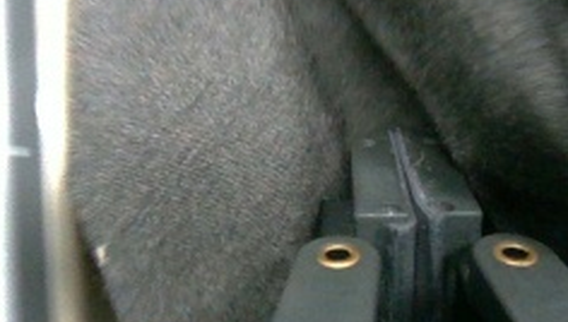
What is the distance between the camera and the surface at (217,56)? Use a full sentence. Looking through the camera, the surface at (217,56) is about 10.9 centimeters away.
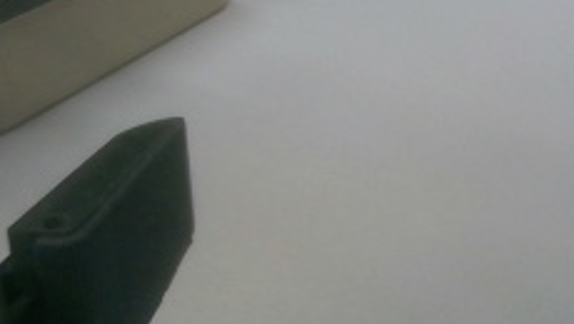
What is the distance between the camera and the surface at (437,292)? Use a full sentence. Looking through the camera, the surface at (437,292) is about 23.8 centimeters away.
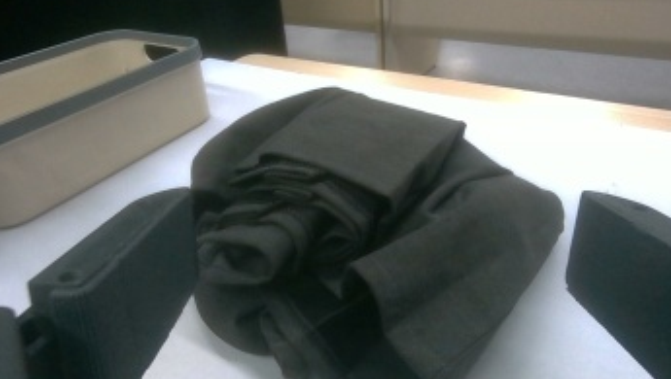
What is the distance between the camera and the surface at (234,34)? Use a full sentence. Looking through the camera, the surface at (234,34) is about 116.7 centimeters away.
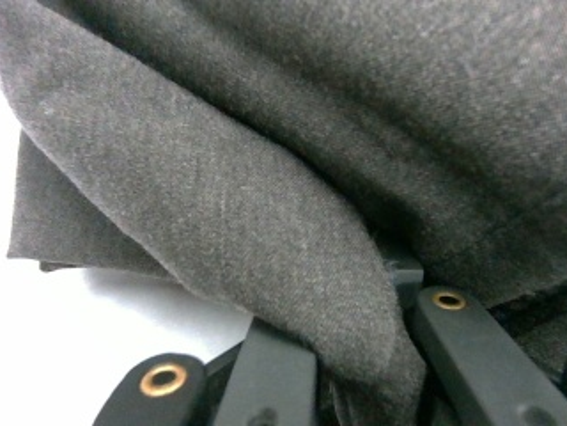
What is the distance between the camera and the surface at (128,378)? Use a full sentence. Looking through the camera, the surface at (128,378) is about 6.3 centimeters away.
